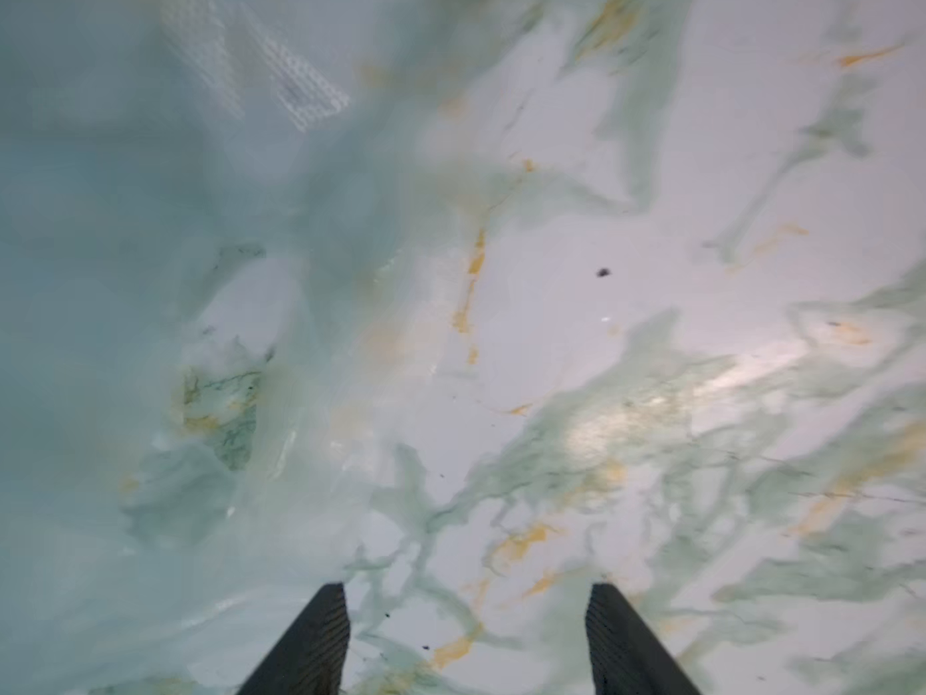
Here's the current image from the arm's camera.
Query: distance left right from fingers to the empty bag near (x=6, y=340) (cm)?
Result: Probably 14.7 centimetres left.
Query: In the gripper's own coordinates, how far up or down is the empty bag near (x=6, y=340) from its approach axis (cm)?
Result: You'd move 2.7 centimetres up.
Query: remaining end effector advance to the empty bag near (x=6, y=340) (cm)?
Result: Roughly 7.0 centimetres ahead of the tips.
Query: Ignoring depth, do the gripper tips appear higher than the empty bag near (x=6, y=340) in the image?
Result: No.
